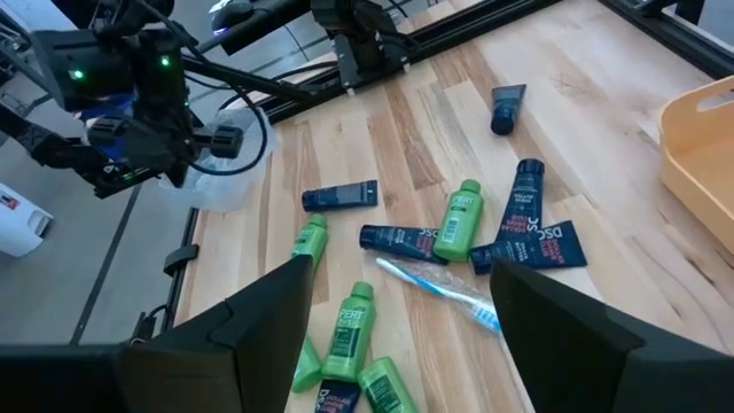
[request] depth from camera for the spot at pixel x=388, y=218
I need it in inches. Tell me briefly.
[reply] Roughly 18.7 inches.
[request] depth from camera for the white-and-blue toothbrush at x=442, y=291
I need it in inches. Tell me briefly.
[reply] Roughly 15.1 inches.
[request] depth from camera for the spot at pixel x=182, y=176
I need it in inches. Tell me briefly.
[reply] Roughly 20.4 inches.
[request] depth from camera for the spot at pixel x=133, y=361
I need it in inches. Tell me briefly.
[reply] Roughly 1.5 inches.
